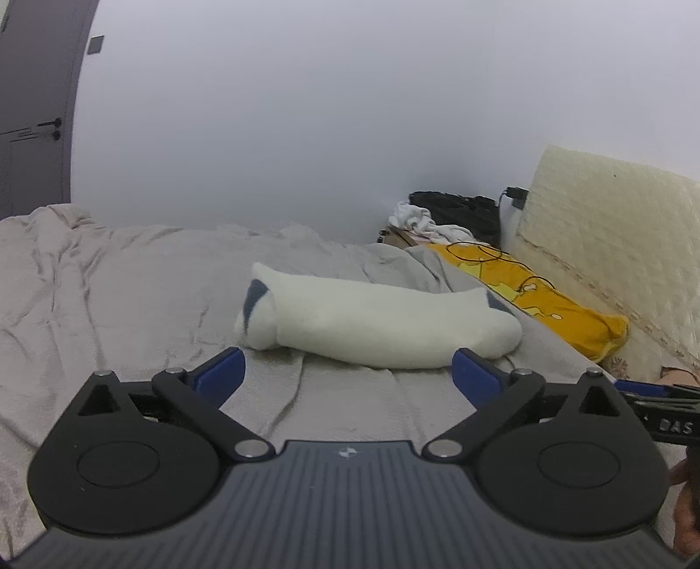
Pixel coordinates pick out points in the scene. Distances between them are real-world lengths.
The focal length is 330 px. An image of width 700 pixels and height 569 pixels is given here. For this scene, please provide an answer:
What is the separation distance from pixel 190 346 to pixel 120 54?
1491mm

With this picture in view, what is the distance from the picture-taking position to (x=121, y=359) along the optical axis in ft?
1.234

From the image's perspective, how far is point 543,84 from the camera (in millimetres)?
1072

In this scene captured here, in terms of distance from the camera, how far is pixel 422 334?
0.444 m

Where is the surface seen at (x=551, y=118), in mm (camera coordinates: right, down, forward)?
(817, -658, 1063)

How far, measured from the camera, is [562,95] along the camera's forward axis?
97.2cm

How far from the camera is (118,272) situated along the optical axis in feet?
1.982

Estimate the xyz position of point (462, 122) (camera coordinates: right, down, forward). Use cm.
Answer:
(51.1, -73.1, 136.5)

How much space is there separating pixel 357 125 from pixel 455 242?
2.140ft

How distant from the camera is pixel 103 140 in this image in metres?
1.113

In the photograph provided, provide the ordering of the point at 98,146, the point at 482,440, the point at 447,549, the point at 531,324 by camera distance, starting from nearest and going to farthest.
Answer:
the point at 447,549
the point at 482,440
the point at 531,324
the point at 98,146

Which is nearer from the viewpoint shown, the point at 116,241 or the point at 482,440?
the point at 482,440

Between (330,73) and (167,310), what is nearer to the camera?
(167,310)

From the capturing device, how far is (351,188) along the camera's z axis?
142.4cm

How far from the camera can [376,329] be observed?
17.29 inches

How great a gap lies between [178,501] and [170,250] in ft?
2.856

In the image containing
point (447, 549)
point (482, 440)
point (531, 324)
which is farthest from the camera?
point (531, 324)

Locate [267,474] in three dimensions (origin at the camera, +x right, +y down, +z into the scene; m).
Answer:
(-0.016, 0.037, 0.053)

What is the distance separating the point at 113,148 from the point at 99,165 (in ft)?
0.371

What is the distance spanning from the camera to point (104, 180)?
1.191 metres

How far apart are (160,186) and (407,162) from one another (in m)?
1.134

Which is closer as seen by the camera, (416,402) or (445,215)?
(416,402)

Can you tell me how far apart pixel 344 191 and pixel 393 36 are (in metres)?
0.758
